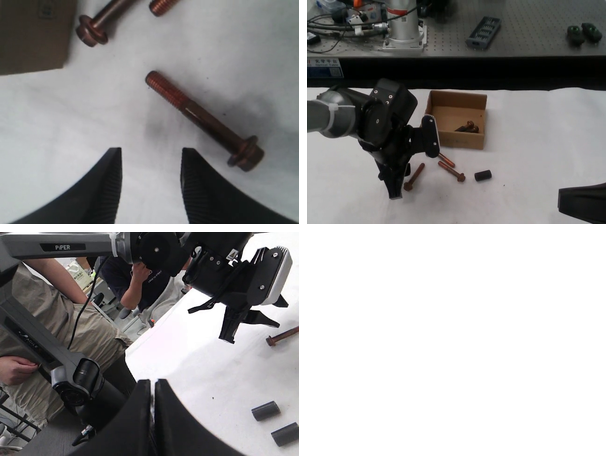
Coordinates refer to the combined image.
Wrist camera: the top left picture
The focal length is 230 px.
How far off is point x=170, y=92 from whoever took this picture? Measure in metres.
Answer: 0.131 metres
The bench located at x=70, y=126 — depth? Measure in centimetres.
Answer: 17.6 centimetres
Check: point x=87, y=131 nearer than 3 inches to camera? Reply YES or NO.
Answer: NO
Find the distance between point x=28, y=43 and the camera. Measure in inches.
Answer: 4.9 inches
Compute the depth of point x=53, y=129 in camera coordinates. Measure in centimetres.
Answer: 18.3 centimetres
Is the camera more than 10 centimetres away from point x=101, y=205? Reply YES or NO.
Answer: NO
